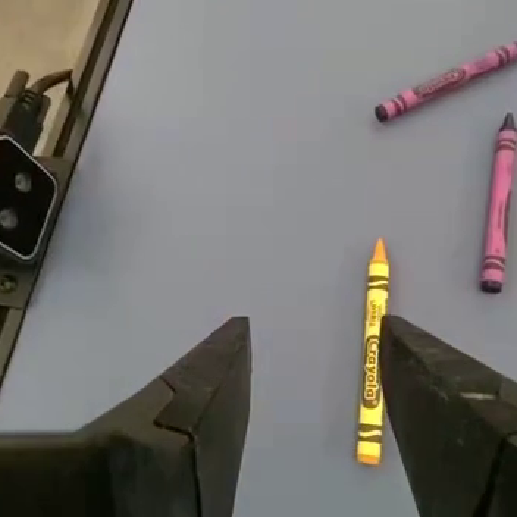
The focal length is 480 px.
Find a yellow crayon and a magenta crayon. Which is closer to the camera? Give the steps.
Yellow crayon: at (379, 269), depth ≈ 20.6 cm
Magenta crayon: at (503, 56), depth ≈ 24.3 cm
Comparison: 20.6 < 24.3
Closer: yellow crayon
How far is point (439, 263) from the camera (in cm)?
21.2
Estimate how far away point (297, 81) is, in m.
0.26
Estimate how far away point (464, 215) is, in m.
0.22
